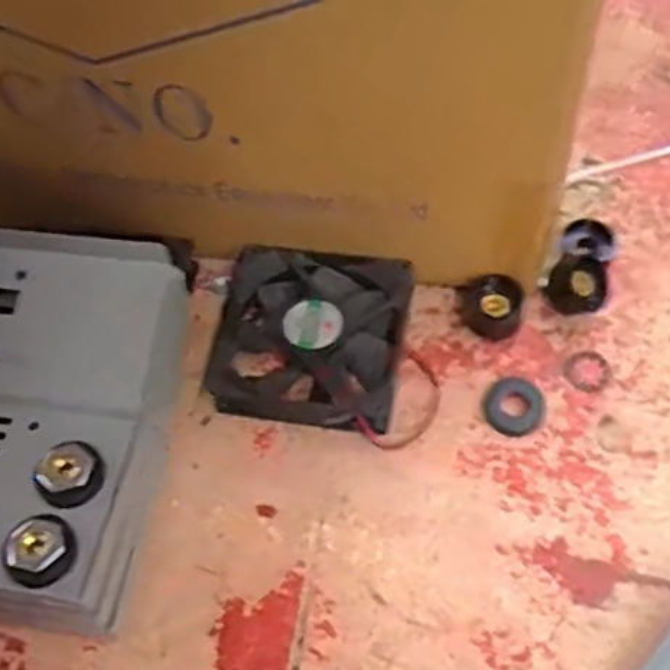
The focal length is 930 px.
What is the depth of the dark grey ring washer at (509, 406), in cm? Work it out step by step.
Edge pixels: (481, 406), (545, 406)
Real span ≈ 3.2 cm
Apparent span = 545 − 481 = 64 px
Depth = focal length × real span / apparent span = 930 × 3.2 / 64 = 46.5 cm
